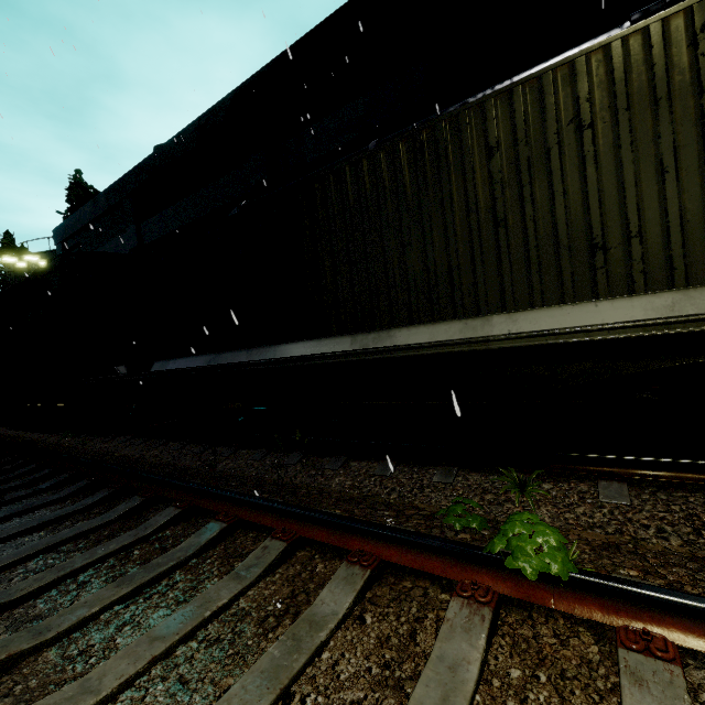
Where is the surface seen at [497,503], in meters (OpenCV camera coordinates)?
(1.39, 1.46, 3.39)

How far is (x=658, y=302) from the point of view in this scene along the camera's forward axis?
10.3 ft

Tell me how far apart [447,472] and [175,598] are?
2.84m

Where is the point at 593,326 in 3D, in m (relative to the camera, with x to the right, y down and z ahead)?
(2.27, -0.24, 3.33)

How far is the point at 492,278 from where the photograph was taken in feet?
13.1

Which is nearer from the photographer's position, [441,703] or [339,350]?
[441,703]

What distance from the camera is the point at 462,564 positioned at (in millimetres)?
2201

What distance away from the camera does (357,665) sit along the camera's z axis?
1.78 meters

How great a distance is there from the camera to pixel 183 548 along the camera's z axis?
3.01 m

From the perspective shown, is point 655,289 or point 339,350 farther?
point 339,350

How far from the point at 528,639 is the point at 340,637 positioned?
0.99 m

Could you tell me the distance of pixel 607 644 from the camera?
175cm

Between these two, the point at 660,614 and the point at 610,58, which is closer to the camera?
the point at 660,614

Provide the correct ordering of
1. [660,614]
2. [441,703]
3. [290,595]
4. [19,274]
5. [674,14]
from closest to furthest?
[441,703], [660,614], [290,595], [674,14], [19,274]

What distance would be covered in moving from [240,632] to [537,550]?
1946 mm

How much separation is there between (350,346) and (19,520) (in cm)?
450

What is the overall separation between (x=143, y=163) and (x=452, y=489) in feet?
61.9

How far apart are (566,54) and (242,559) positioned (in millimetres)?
8887

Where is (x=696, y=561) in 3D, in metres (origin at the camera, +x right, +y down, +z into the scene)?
(2.30, 1.40, 2.36)

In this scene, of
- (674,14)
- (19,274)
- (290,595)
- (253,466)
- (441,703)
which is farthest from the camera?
(19,274)

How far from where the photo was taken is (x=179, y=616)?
2207mm

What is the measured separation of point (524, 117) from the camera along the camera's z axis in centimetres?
368

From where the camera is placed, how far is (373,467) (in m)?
4.59
